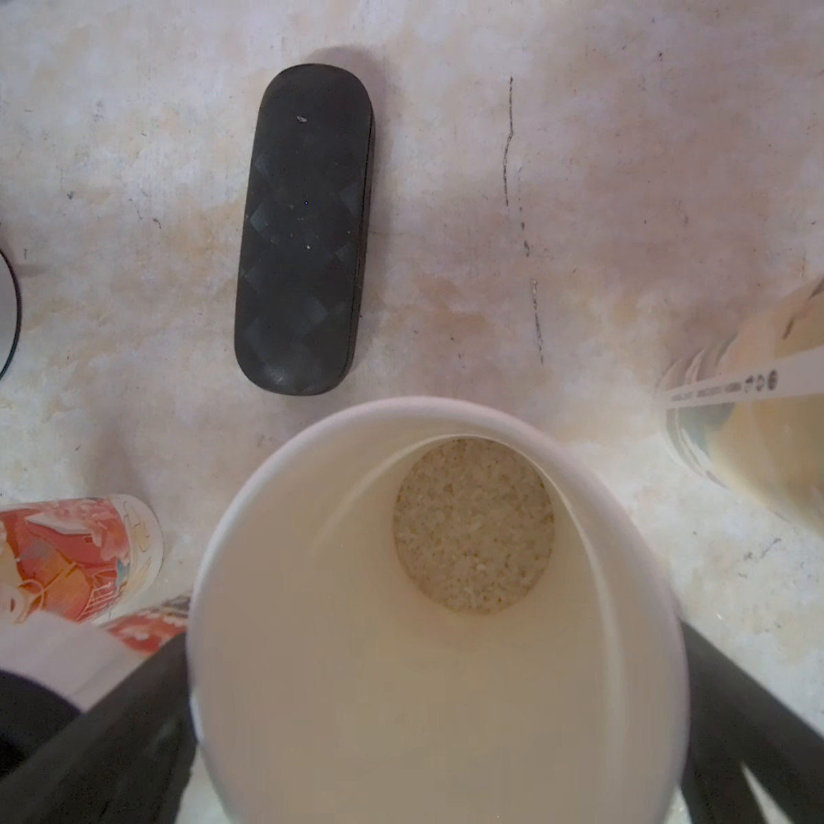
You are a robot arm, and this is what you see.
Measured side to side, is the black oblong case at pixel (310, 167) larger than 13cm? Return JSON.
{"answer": false}
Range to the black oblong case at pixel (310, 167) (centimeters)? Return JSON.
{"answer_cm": 24}
